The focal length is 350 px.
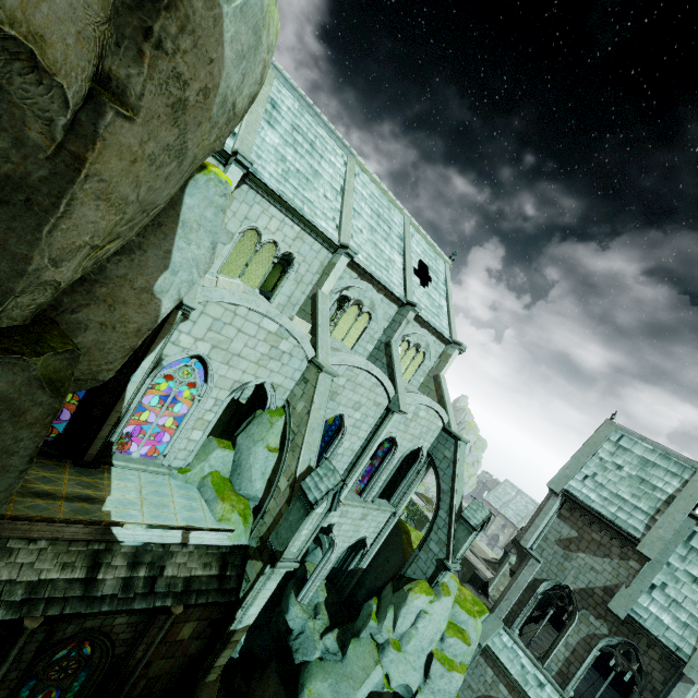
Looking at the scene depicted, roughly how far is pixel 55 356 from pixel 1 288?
112cm

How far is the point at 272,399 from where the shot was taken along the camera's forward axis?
14.6 m

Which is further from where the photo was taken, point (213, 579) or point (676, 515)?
point (676, 515)

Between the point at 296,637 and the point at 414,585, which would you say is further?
the point at 296,637

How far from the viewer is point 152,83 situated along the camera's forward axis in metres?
4.46

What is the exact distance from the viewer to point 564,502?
21016 millimetres

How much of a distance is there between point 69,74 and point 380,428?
55.8 ft

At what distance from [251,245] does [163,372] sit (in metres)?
14.6

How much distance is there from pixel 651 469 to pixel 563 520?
573 centimetres

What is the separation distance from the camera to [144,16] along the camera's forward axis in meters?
4.11

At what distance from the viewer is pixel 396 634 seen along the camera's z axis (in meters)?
18.1

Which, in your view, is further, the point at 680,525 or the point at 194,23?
the point at 680,525

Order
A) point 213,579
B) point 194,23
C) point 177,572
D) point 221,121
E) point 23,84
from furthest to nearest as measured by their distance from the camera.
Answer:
point 213,579, point 177,572, point 221,121, point 194,23, point 23,84

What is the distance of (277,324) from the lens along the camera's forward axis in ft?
44.1

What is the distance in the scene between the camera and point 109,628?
997 centimetres

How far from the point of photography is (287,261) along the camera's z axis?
26.3 metres

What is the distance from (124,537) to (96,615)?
190cm

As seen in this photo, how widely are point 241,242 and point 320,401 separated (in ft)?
50.0

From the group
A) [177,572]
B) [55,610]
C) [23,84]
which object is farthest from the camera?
[177,572]

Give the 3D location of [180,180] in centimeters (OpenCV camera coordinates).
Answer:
(-299, -299, 620)

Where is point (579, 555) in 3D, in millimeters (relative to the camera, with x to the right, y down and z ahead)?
(13033, 11677, 19719)

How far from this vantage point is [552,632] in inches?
1012

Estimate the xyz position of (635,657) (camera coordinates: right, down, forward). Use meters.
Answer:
(13.89, 14.95, 16.94)
